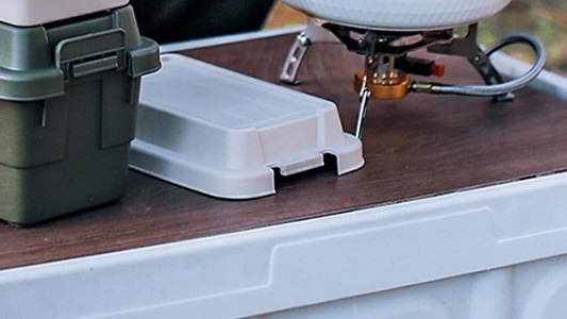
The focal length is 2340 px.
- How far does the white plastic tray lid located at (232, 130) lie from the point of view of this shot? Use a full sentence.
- The distance between the lens and the white plastic tray lid located at (232, 130) is 1.35 m.
